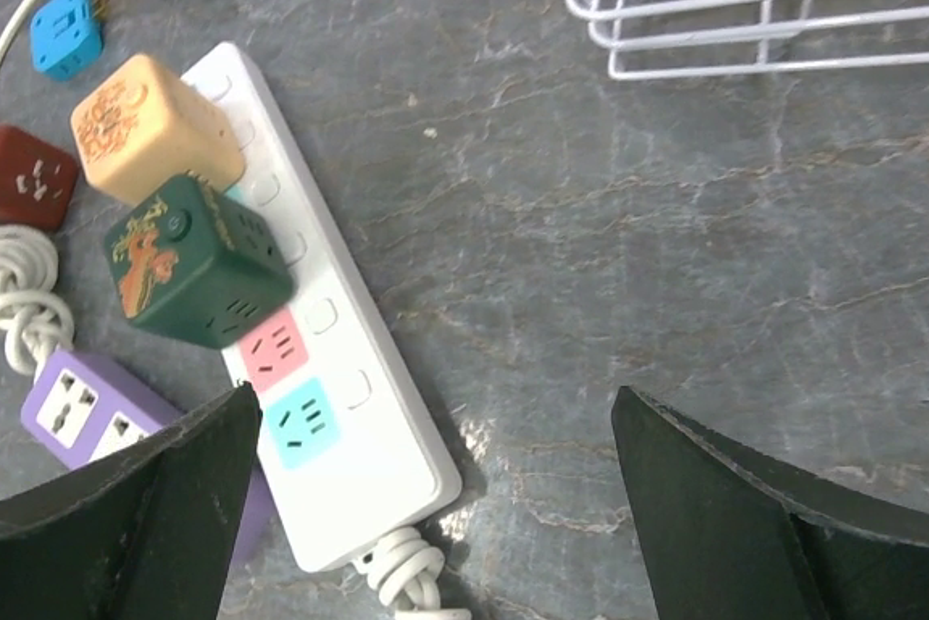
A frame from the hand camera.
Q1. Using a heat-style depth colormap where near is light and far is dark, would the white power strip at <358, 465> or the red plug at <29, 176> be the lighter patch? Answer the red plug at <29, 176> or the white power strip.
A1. The white power strip

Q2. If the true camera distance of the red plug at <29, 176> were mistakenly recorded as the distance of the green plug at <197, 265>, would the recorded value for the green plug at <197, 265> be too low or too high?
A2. Too high

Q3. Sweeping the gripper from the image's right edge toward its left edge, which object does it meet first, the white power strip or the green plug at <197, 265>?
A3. The white power strip

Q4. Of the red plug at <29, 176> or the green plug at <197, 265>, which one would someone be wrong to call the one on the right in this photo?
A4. The red plug

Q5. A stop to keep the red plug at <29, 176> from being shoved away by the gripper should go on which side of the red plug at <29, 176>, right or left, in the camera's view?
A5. Left

